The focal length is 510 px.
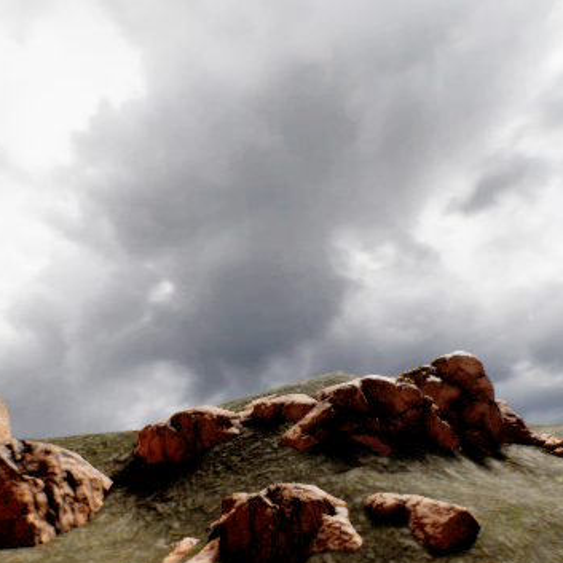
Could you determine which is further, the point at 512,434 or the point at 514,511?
the point at 512,434

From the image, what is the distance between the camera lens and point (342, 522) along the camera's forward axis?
23.1m

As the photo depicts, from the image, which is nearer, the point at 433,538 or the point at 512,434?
the point at 433,538

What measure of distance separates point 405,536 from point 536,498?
9.96 meters

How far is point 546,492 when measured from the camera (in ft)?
95.8

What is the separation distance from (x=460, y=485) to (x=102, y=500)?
2217 centimetres

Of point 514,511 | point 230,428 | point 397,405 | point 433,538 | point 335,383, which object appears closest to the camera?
point 433,538

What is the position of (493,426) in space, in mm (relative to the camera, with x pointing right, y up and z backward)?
(17160, -12131, -40337)

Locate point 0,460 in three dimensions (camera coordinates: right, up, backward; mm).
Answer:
(-16086, -10429, -27637)

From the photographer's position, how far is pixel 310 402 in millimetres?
34682

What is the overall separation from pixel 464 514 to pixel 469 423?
1928cm

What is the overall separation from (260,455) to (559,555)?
678 inches

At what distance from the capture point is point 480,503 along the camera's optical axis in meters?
24.5

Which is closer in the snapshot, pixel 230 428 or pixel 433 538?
pixel 433 538

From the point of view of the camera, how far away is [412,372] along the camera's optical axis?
42968 millimetres

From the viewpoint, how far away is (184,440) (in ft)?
115

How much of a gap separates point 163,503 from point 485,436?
2521 centimetres

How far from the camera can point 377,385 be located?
112ft

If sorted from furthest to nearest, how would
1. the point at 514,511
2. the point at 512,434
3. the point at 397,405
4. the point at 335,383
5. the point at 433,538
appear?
the point at 512,434 → the point at 335,383 → the point at 397,405 → the point at 514,511 → the point at 433,538

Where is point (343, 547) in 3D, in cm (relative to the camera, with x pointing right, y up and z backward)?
(283, -1228, -2171)

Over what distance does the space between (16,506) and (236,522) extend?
12.4 metres

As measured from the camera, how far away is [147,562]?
23514 mm

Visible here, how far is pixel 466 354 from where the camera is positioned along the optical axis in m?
42.0
